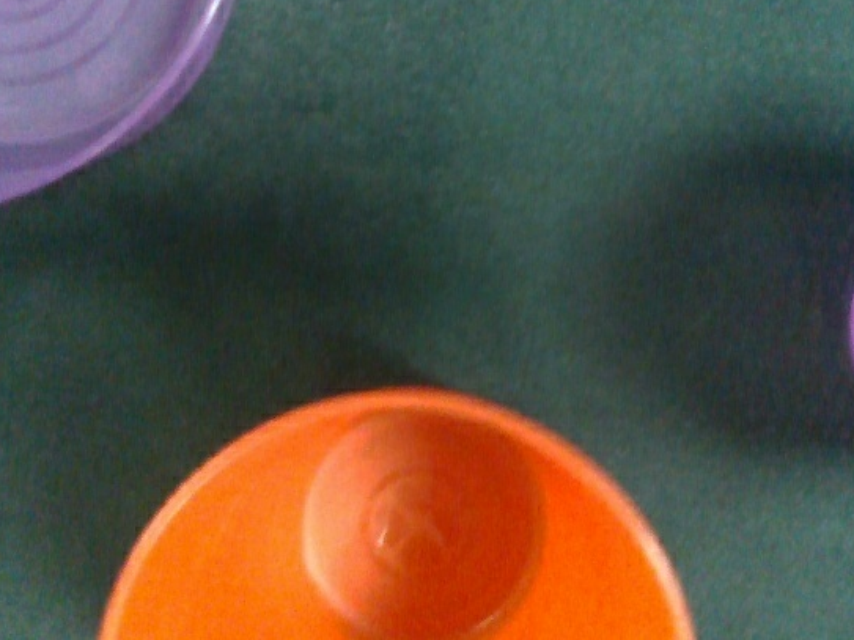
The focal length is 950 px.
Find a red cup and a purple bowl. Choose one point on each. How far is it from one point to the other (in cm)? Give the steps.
Red cup: pixel (404, 530), depth: about 20.5 cm
Purple bowl: pixel (46, 27), depth: about 20.6 cm
Offset in the image plane: about 13.2 cm
Depth offset = 20.6 - 20.5 = 0.1 cm
Straight-line distance = sqrt(offset in the image plane^2 + depth offset^2) = sqrt(13.2^2 + 0.1^2) = 13.2 cm
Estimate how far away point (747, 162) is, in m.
0.20
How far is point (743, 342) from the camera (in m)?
0.20
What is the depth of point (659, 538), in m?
0.20
